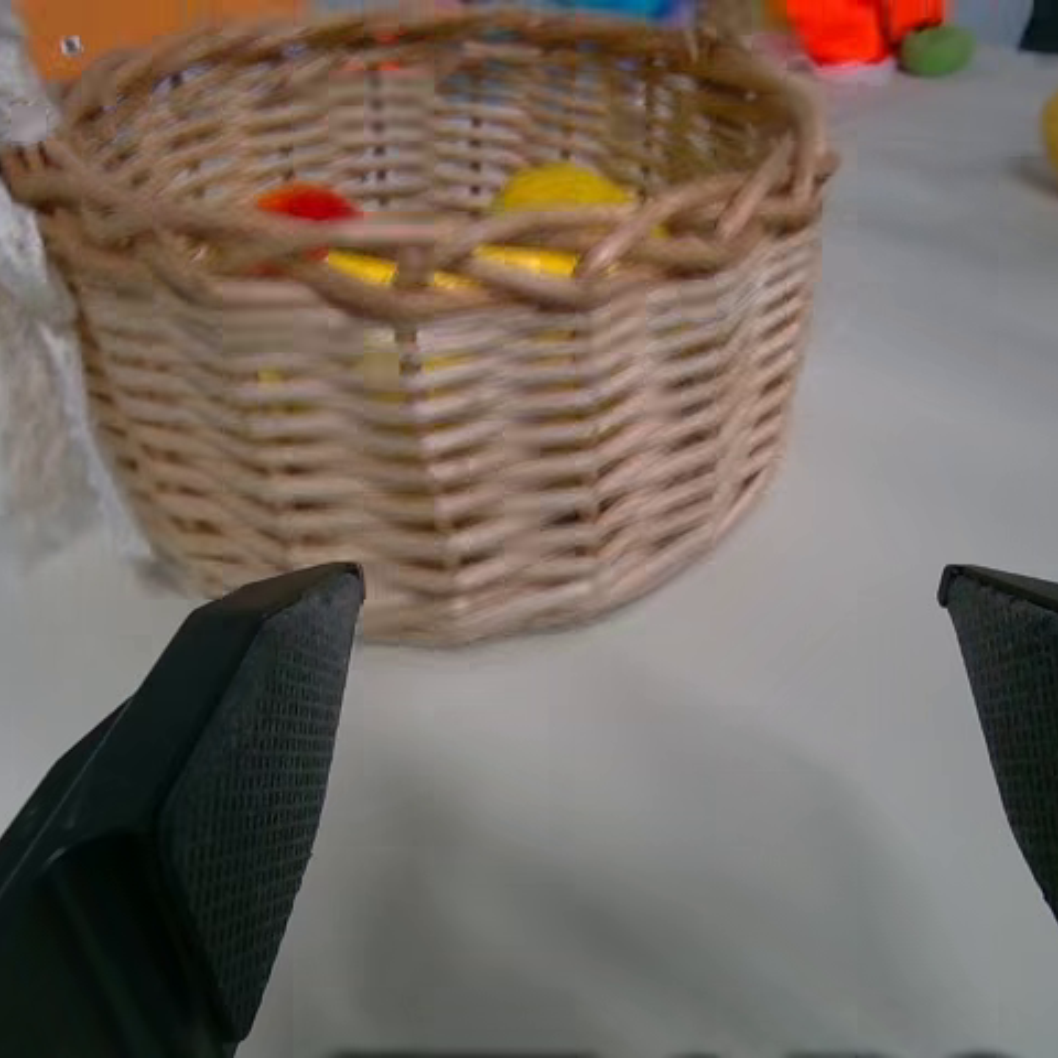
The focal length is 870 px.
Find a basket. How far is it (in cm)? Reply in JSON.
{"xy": [444, 441], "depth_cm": 16.7}
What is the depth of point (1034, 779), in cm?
8.5
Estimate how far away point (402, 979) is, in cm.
14.3
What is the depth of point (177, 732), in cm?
6.5
